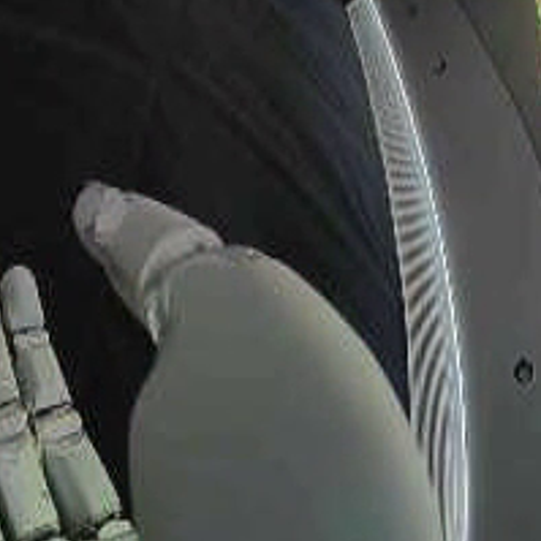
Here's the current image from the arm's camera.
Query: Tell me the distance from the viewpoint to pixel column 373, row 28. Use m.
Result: 2.52
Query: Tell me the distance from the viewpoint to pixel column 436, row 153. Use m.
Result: 2.05
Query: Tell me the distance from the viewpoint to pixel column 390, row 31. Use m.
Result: 2.42
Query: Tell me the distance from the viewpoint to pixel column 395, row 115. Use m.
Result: 2.25
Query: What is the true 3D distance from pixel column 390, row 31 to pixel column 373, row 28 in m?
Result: 0.14
